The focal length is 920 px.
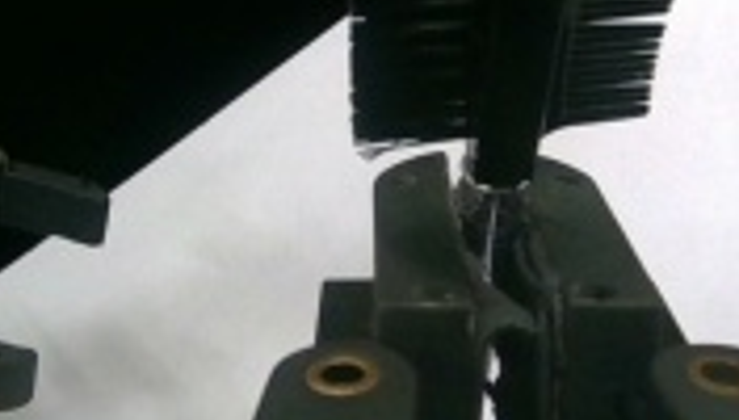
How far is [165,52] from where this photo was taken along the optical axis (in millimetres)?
1160

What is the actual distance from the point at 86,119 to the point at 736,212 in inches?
37.93

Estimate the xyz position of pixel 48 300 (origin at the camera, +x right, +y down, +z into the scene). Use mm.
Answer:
(-162, 45, 466)

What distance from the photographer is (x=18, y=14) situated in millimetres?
1059

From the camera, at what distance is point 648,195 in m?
0.330

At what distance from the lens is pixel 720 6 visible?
40.1 cm

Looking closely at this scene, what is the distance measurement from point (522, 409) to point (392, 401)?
0.022 m

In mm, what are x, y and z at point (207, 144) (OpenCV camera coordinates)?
(-91, -37, 522)

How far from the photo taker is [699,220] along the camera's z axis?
31.0 centimetres

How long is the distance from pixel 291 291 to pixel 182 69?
2.795ft

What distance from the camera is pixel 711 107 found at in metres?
0.352

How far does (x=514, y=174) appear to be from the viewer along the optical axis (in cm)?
9.2

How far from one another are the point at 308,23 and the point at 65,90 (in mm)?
335

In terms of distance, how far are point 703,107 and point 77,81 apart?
913 mm

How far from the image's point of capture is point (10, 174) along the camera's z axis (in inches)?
13.23

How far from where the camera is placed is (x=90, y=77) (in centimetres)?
112.4

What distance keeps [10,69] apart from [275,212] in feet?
2.488

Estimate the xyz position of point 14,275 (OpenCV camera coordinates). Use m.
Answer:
(-0.191, 0.035, 0.499)
